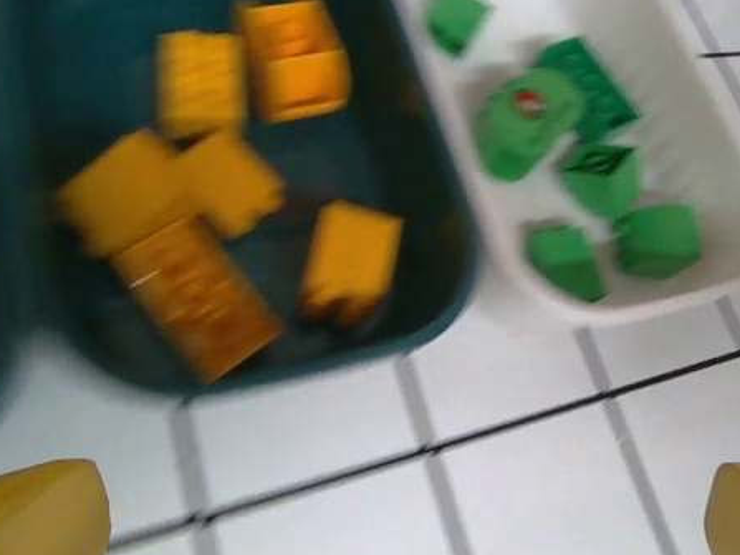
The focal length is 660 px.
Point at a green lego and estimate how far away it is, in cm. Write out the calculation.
Pixel: (659, 244)
Edges: (618, 246), (698, 237)
Size in pixels = √((698 − 618)² + (246 − 237)²) = 81 px
True size ≈ 4.0 cm
Distance = focal length × true size / size in pixels = 660 × 4.0 / 81 = 32.6 cm
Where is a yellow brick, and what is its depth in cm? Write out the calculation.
Pixel: (129, 193)
Edges: (69, 218), (175, 168)
Size in pixels = √((175 − 69)² + (218 − 168)²) = 117 px
True size ≈ 4.5 cm
Distance = focal length × true size / size in pixels = 660 × 4.5 / 117 = 25.4 cm
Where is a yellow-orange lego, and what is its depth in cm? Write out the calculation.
Pixel: (196, 294)
Edges: (150, 237), (245, 356)
Size in pixels = √((245 − 150)² + (356 − 237)²) = 152 px
True size ≈ 6.2 cm
Distance = focal length × true size / size in pixels = 660 × 6.2 / 152 = 26.9 cm
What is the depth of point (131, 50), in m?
0.318
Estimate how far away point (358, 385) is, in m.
0.292
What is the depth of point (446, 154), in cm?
27.4
